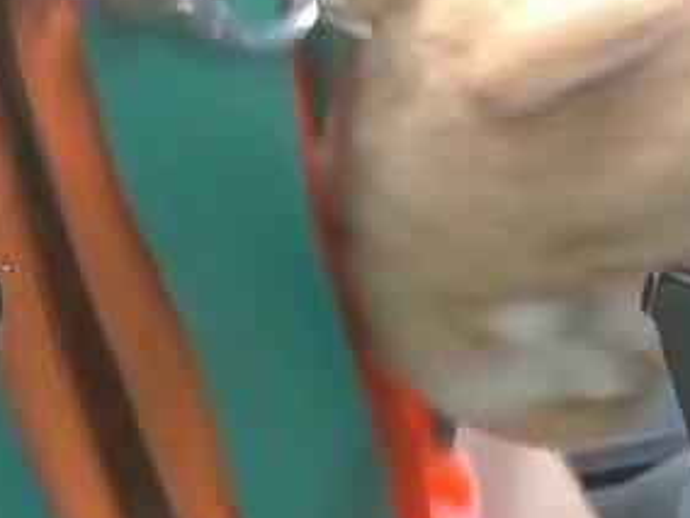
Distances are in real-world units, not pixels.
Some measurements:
distance between the spot at <156, 64> and the spot at <567, 305> = 5.5 centimetres
estimated depth of the spot at <499, 341> = 12.2 centimetres
distance camera to the spot at <156, 64> = 10.7 centimetres
camera depth of the spot at <105, 96> = 10.5 centimetres
